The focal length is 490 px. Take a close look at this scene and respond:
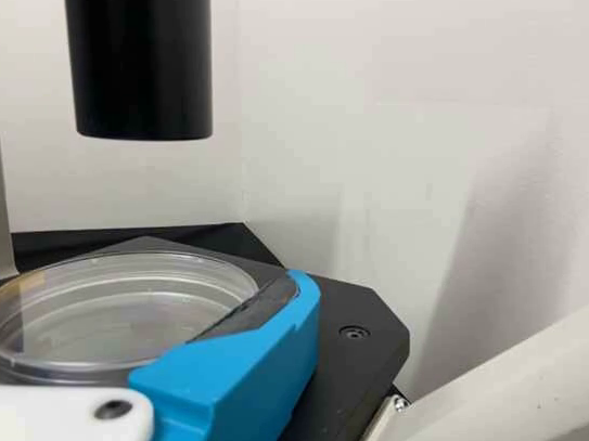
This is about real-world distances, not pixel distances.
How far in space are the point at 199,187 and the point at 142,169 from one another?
3.48 inches

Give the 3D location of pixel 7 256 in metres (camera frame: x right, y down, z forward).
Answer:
(-0.153, 0.019, 0.261)

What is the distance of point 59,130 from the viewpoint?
68.2 cm

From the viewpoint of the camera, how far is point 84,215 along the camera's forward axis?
28.55 inches

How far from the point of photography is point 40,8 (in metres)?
0.634

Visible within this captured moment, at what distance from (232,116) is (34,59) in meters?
0.270

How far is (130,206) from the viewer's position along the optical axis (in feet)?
2.440

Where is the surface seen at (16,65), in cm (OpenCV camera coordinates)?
(-36.0, -20.1, 64.3)

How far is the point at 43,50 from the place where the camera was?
0.648 meters

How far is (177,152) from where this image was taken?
74.1 centimetres

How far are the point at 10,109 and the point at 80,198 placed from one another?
14.6 centimetres

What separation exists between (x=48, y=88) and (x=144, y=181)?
174mm

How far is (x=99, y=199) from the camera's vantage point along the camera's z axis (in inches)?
28.58

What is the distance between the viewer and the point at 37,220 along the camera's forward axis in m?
0.706

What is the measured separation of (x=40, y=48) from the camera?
0.646m

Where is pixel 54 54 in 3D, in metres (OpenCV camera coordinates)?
(-0.316, -0.219, 0.654)
